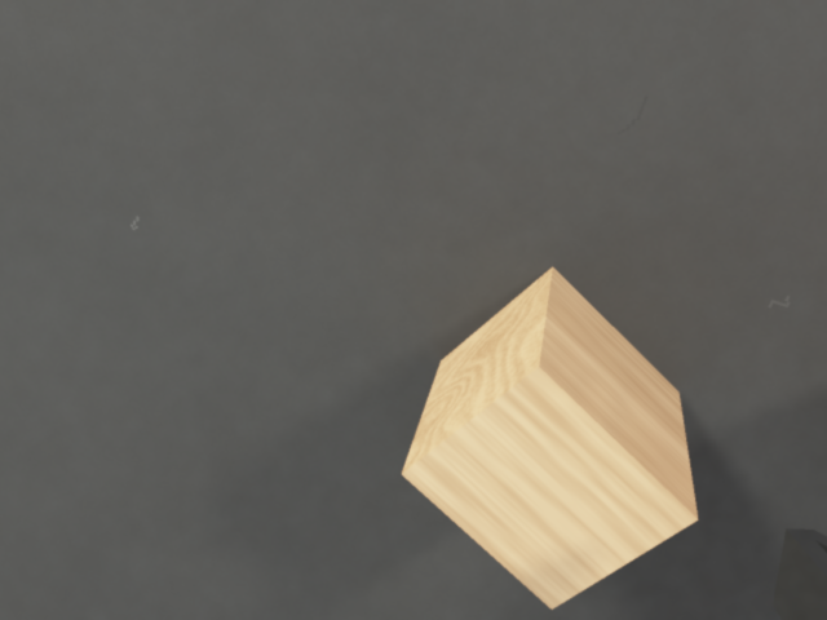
Operator: What's the straight-line gap from fingertip to the block?
A) 7 centimeters
B) 4 centimeters
Robot: B
Operator: How far is point (602, 265) in front of your fingers, counting only the gripper's forward direction?
A) 10 centimeters
B) 6 centimeters
Robot: B
Operator: Is the gripper more to the left than point (602, 265) is?
A) No
B) Yes
Robot: B
Operator: sideways + vertical offset from gripper axis to point (587, 209)
A) left 4 centimeters, down 3 centimeters
B) right 4 centimeters, down 3 centimeters
C) left 4 centimeters, up 3 centimeters
D) right 4 centimeters, up 3 centimeters
Robot: D
Operator: Please report the up or down distance, in the wrist camera image, between the gripper's pointing line and point (602, 265).
A) down 2 centimeters
B) up 2 centimeters
Robot: B
Operator: How far is point (587, 209) from me, looking through this camera?
A) 16 centimeters
B) 10 centimeters
Robot: A
